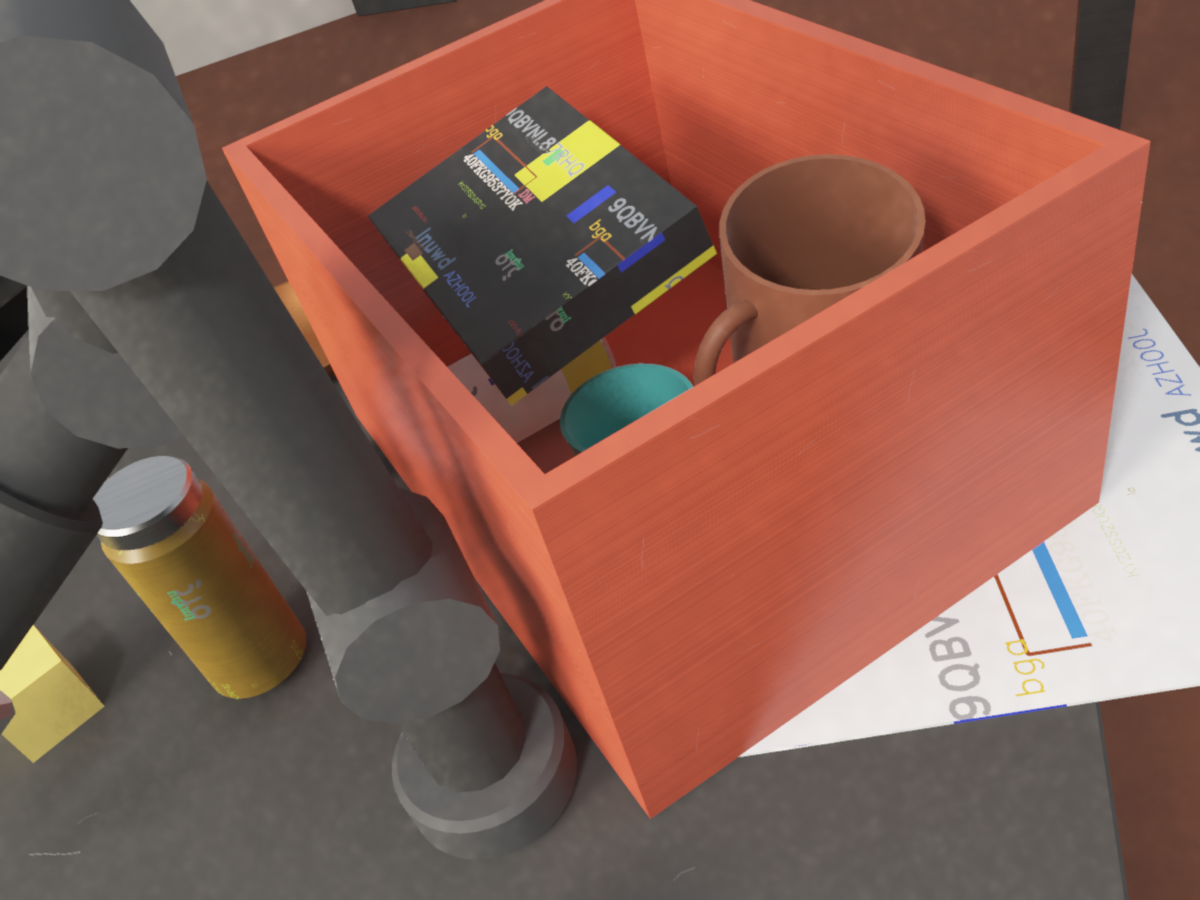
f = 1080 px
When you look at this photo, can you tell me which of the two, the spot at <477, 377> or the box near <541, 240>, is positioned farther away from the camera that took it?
spot at <477, 377>
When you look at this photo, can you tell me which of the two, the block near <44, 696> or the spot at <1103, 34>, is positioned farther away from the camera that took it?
spot at <1103, 34>
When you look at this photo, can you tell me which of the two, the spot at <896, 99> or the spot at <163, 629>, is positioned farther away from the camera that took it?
spot at <163, 629>
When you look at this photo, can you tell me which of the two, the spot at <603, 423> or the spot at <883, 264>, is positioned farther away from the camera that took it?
spot at <603, 423>
